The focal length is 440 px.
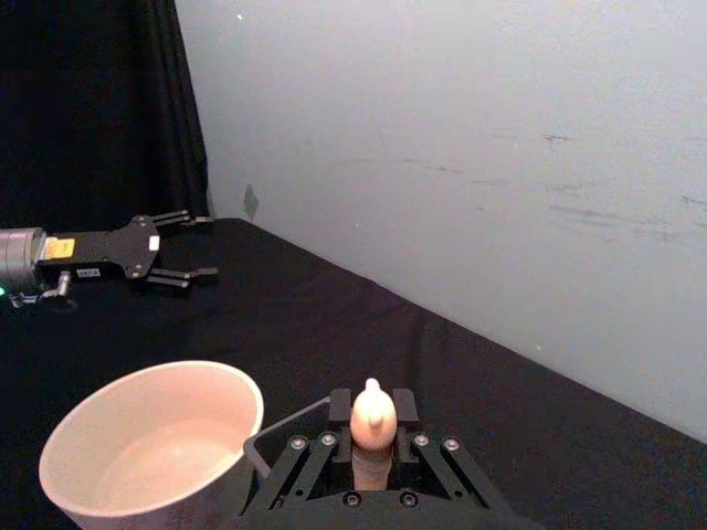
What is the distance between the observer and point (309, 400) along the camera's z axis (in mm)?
399

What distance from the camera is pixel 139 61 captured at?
902 mm

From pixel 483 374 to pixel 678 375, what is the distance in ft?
0.510

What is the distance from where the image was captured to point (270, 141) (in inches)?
29.45

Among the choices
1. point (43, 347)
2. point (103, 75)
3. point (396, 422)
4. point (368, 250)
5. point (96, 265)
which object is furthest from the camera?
point (103, 75)

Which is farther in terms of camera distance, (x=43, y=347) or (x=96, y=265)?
(x=43, y=347)

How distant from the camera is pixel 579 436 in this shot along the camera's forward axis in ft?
1.126

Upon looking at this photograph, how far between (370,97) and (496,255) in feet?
0.803

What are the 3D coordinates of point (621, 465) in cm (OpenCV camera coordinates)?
(19.9, 14.8, 31.8)

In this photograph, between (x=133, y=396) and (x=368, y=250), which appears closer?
(x=133, y=396)

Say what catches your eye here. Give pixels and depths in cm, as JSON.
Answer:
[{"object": "dark curtain", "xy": [99, 112], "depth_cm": 87.9}]

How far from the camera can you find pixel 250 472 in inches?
10.82

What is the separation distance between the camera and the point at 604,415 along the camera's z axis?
360 millimetres

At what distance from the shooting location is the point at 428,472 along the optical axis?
126 millimetres

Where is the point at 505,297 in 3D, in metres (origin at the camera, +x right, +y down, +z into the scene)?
(0.164, 0.034, 0.461)

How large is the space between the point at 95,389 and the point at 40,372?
7.9 centimetres

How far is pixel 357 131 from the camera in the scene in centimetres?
56.5

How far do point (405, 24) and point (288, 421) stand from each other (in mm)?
423
